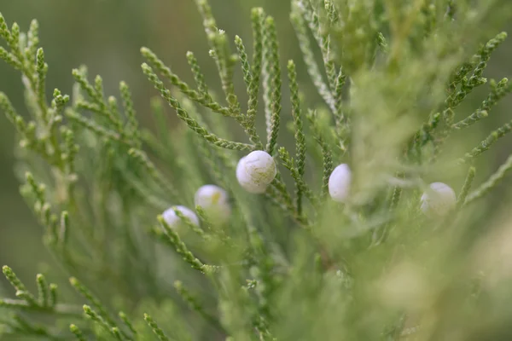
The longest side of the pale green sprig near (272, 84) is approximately 0.9 in.
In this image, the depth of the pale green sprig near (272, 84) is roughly 4.9 in.
